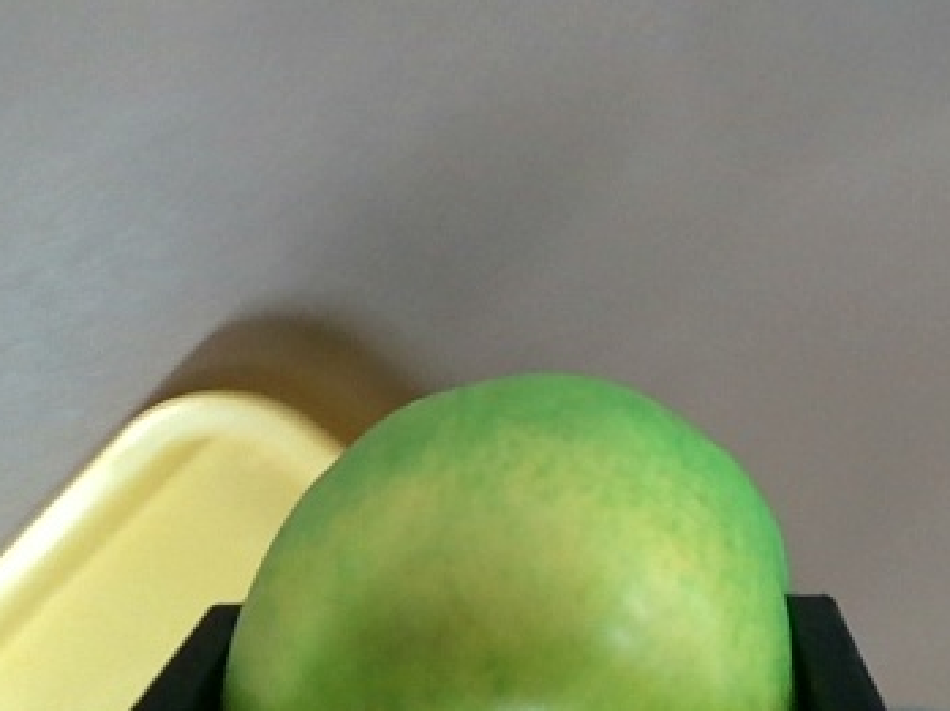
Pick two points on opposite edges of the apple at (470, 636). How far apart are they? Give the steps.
Physical size ≈ 7.0 cm
Edge pixels: (235, 636), (788, 636)
Size in the image = 788 - 235 = 553 px
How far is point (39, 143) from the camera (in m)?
0.301
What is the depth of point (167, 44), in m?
0.292
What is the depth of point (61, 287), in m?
0.317
